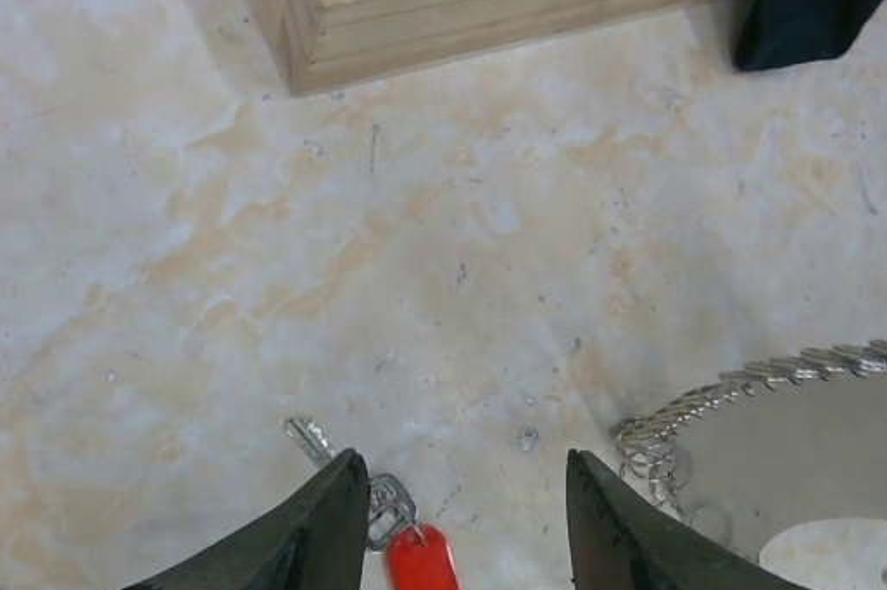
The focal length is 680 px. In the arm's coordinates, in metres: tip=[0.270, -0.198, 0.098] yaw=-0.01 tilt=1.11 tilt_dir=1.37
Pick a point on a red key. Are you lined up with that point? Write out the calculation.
Red key: pixel (418, 554)
Where the gripper would land if lowered straight down: (382, 487)
Gap right in the image: about 0.012 m
Gap up in the image: about -0.022 m
Image right, in the arm's axes = (cos(yaw), sin(yaw)) = (cos(-0.01), sin(-0.01)) = (1.000, -0.010)
Image up, in the arm's axes = (-sin(yaw), cos(yaw)) = (0.010, 1.000)
Move = gap right * image right + gap up * image up = 0.012 * (1.000, -0.010) + (-0.022) * (0.010, 1.000) = (0.012, -0.022) m
Target = tip + move = (0.270, -0.198) + (0.012, -0.022) = (0.282, -0.220) m
Distance to move = sqrt(0.012^2 + (-0.022)^2) = 0.025 m
Lined up (within 0.02 m)? 0.025 >= 0.02, so no
